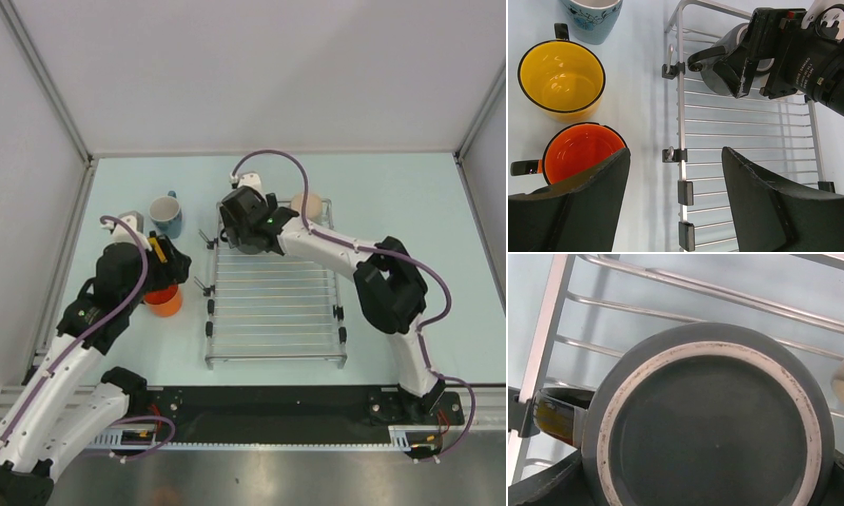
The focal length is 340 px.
distance from the surface at 585,285 to the dark grey mug near 714,434 is roughly 174 mm
The camera sees the surface at 645,443 at a depth of 106 mm.
The distance between the lens and the dark grey mug near 714,434 is 105 mm.
The straight-line distance between the surface at 534,377 and the surface at 823,389 is 178 mm.
From the viewpoint of this photo, the surface at 703,367 is 105 mm away.
The surface at 703,367 lies at a distance from the surface at 701,319 of about 136 mm.
Relative to the camera, the surface at 758,264 sits at a depth of 234 mm.
